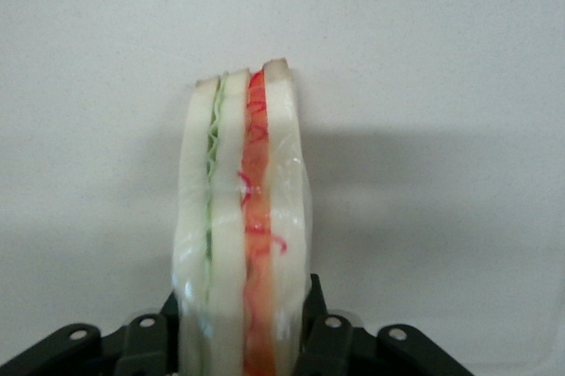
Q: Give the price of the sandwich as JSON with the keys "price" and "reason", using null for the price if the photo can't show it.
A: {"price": null, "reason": "The photo doesn't show what the sandwich costs."}
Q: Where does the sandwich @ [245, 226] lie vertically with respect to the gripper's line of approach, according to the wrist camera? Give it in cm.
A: 4.1cm up
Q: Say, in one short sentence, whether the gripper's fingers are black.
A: Yes, the gripper's fingers are black.
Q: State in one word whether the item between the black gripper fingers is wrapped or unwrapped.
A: Wrapped
